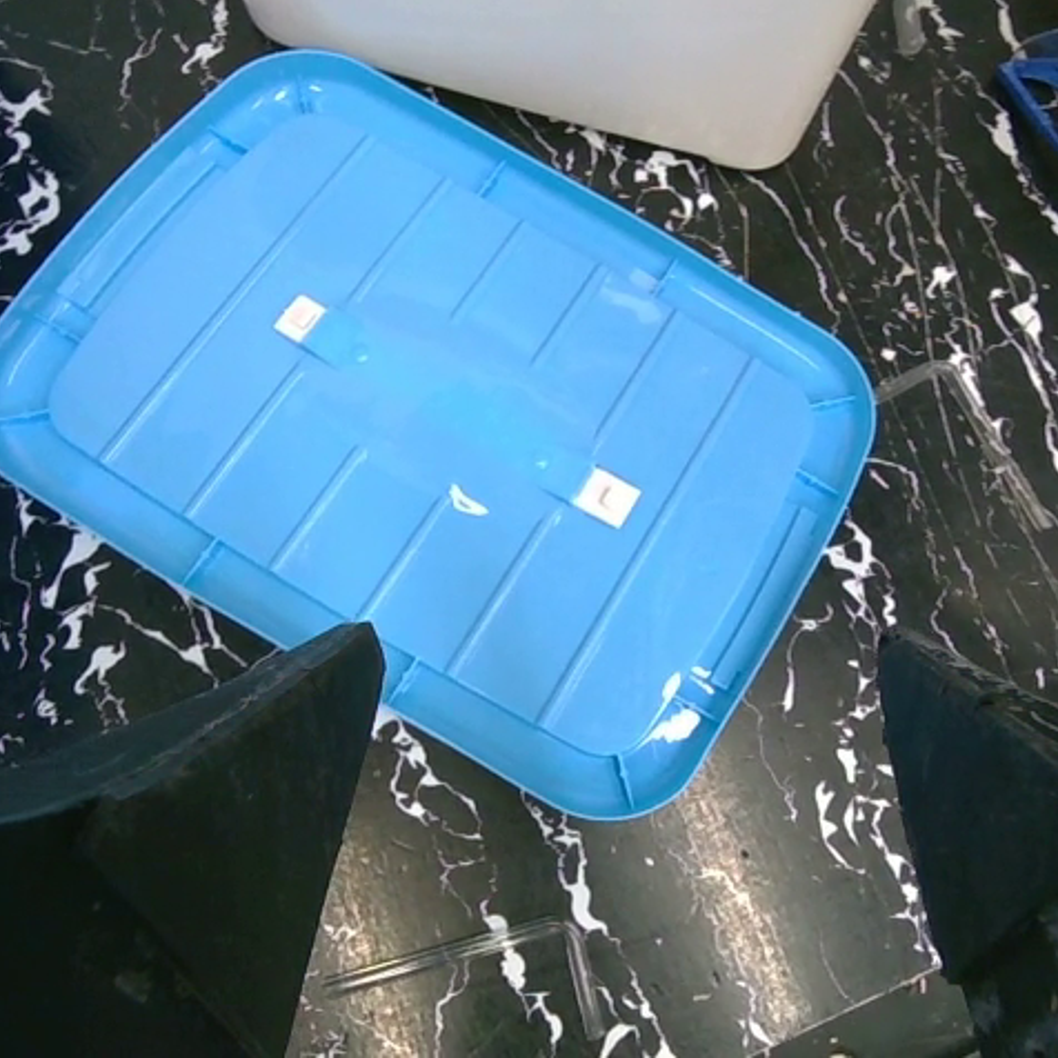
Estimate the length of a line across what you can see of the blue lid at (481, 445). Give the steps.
Physical span: about 34.3 cm
Edge pixels: (90, 215), (782, 622)
Apparent span = sqrt((782 - 90)^2 + (622 - 215)^2) = 803 px
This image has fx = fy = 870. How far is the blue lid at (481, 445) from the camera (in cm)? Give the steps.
Distance from the camera = focal length * physical span / apparent span = 870 * 34.3 / 803 = 37.2 cm
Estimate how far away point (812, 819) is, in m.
0.357
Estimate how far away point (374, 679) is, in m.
0.148
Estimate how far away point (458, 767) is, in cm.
34.4
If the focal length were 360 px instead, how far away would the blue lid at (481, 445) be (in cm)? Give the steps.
Distance from the camera = focal length * physical span / apparent span = 360 * 34.3 / 803 = 15.4 cm
